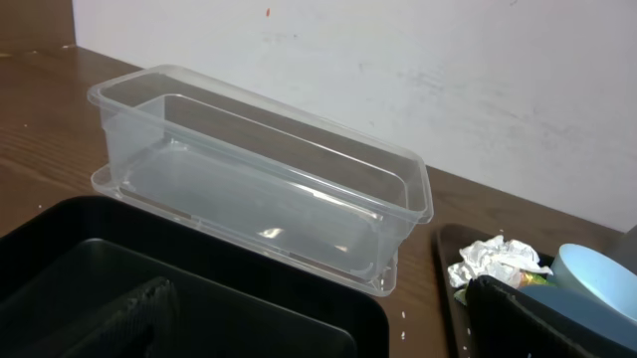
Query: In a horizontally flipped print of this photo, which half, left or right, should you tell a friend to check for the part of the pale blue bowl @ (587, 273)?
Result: left
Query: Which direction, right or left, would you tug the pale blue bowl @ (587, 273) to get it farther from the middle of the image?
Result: right
